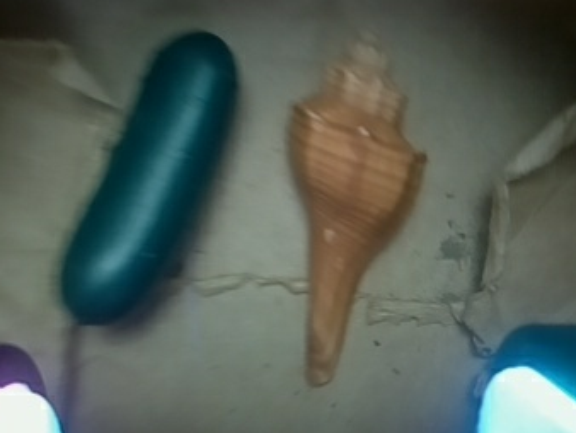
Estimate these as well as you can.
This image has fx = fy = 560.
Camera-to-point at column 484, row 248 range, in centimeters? 15 cm.
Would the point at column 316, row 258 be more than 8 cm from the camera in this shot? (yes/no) Yes.
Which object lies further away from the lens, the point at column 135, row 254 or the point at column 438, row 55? The point at column 438, row 55.
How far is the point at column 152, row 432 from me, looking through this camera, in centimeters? 14 cm.
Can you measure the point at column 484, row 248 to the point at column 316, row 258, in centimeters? 5 cm.
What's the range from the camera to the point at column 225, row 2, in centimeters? 15 cm.
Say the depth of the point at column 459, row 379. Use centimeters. 15 cm.
